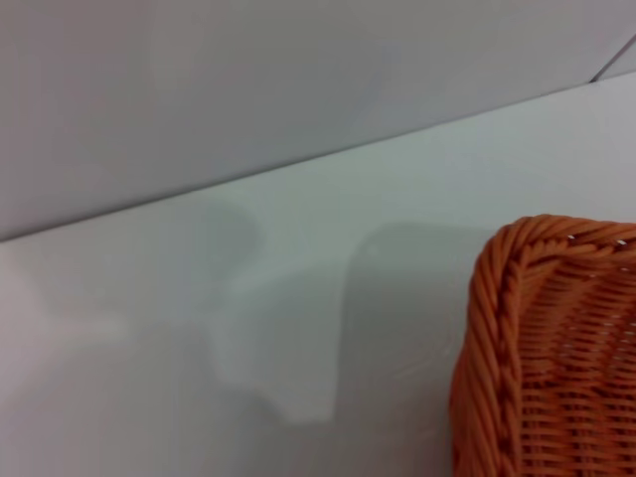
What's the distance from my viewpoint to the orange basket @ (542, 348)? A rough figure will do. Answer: 27 cm
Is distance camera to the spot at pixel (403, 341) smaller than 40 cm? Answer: Yes
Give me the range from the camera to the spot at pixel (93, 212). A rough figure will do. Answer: 27 cm
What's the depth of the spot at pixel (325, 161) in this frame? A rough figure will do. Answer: 30 cm
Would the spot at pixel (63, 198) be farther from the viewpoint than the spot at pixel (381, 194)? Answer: No
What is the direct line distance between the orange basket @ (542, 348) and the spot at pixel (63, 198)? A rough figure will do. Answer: 21 cm
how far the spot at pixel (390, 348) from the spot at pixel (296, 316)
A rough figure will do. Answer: 4 cm
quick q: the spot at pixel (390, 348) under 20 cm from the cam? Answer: No
